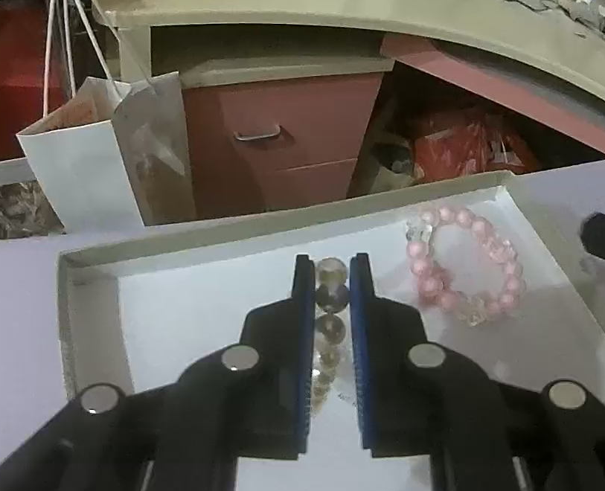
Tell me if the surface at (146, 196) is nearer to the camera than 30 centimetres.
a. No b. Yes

a

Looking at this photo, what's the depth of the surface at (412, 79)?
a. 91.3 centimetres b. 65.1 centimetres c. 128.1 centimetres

a

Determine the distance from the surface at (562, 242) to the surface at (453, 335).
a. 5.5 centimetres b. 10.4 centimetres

b

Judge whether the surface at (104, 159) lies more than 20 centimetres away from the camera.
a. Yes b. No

a

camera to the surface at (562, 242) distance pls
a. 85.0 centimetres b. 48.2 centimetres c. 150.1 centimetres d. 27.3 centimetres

d

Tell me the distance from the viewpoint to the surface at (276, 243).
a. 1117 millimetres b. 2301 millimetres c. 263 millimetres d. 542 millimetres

c

